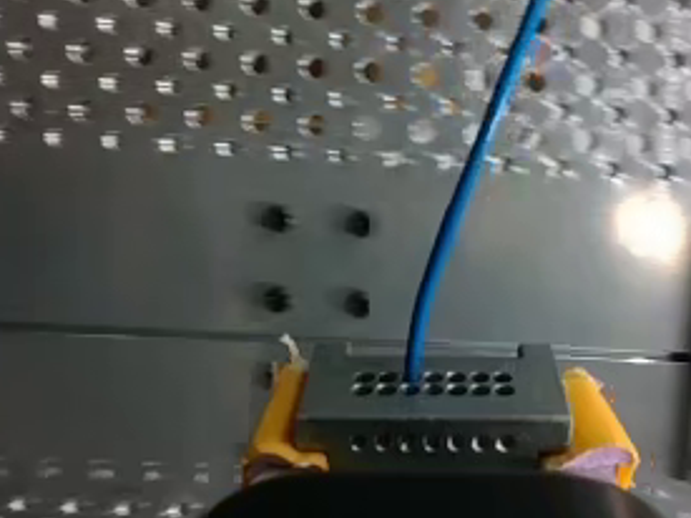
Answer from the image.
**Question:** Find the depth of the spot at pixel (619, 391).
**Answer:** around 11.2in

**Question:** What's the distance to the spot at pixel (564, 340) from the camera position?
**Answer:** around 11.1in

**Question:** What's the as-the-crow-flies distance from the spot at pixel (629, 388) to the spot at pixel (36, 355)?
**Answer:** around 8.9in

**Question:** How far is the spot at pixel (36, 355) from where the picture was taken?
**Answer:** around 11.6in

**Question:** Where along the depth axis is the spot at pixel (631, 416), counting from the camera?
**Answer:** around 11.2in

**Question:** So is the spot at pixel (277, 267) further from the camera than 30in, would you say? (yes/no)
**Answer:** no

